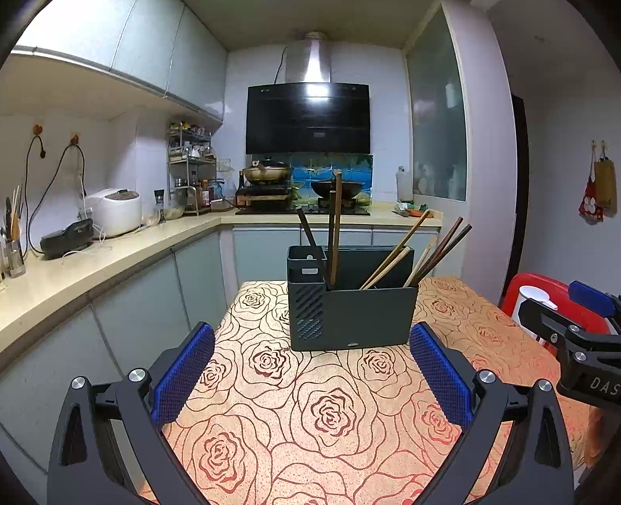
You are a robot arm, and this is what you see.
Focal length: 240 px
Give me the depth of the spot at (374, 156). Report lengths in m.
1.615
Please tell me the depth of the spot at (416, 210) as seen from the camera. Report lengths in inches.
53.5
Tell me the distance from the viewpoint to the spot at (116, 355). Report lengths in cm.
46.1
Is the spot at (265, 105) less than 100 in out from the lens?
Yes.
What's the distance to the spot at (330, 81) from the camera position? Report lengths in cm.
140.2
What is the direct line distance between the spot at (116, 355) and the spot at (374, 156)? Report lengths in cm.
180.5
